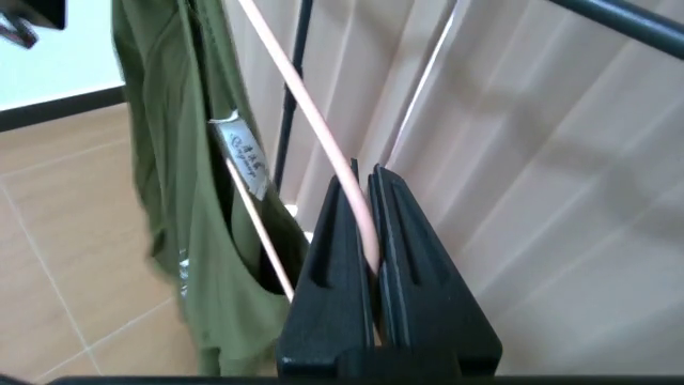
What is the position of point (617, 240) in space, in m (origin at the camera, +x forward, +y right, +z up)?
(0.639, 0.518, -0.090)

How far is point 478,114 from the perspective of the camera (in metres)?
0.680

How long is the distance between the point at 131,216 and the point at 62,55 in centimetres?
85.0

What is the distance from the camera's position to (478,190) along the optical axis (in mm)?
765

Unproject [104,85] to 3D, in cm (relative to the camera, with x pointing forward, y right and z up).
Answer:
(168.3, -113.8, 51.8)

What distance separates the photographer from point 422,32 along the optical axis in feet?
2.162

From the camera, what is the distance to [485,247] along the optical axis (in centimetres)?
84.0

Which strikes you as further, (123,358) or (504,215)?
(123,358)

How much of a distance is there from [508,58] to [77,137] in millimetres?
1639

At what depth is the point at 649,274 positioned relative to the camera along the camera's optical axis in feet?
2.081

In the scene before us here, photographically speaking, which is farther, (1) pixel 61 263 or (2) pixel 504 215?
(1) pixel 61 263

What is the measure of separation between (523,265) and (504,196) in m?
0.190

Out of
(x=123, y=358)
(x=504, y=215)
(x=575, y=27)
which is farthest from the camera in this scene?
(x=123, y=358)

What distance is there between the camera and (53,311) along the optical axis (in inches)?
41.21

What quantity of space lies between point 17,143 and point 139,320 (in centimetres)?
95.3

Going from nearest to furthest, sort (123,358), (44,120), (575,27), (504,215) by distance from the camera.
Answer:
(575,27) → (504,215) → (123,358) → (44,120)

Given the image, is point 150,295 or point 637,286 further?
point 150,295

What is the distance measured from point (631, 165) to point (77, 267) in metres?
1.486

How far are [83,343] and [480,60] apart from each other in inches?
49.84

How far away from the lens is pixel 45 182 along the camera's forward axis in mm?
1311

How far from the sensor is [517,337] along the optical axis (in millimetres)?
925

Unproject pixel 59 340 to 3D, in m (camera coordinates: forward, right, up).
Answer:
(1.001, -0.809, -0.432)

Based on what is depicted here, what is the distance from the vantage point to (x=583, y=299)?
0.747m
